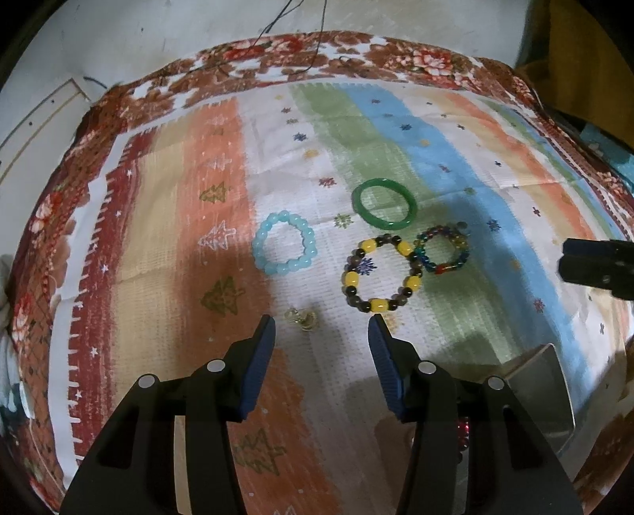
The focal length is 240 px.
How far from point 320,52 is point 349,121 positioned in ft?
1.612

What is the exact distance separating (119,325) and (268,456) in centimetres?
19.0

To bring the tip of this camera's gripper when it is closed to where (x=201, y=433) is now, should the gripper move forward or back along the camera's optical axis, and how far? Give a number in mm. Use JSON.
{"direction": "back", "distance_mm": 84}

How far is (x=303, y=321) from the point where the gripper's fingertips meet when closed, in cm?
6.8

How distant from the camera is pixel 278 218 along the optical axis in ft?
0.820

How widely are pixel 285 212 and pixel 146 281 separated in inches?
6.62

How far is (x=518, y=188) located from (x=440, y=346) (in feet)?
1.094

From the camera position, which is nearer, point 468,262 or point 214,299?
point 214,299

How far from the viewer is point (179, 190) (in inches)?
10.76

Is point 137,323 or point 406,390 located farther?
point 137,323

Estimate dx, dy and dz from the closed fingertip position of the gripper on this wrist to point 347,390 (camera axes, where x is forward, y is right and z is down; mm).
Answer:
(35, 20, 63)

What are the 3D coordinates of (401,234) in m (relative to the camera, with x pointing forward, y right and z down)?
(0.245, 0.085, -0.029)

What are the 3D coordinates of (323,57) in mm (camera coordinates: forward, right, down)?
(561, 6, -637)

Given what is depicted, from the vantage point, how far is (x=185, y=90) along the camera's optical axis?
1.521ft

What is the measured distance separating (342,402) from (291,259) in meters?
0.133

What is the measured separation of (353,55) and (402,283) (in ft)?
2.571

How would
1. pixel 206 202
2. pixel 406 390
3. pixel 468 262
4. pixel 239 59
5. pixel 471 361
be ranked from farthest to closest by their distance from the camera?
pixel 239 59 > pixel 206 202 > pixel 468 262 > pixel 471 361 > pixel 406 390

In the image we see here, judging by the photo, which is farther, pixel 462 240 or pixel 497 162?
pixel 497 162

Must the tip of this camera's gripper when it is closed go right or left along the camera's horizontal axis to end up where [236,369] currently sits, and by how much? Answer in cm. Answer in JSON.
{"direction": "left", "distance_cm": 2.9}

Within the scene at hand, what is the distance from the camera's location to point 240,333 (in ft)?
0.614

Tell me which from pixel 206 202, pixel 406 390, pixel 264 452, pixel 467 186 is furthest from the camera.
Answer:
pixel 467 186

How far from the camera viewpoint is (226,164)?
11.69 inches

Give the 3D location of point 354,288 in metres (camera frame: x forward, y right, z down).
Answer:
(0.207, 0.028, 0.023)

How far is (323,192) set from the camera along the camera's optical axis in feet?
0.889

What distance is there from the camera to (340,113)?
0.380 metres

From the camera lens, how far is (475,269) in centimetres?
22.6

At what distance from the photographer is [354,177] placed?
0.288m
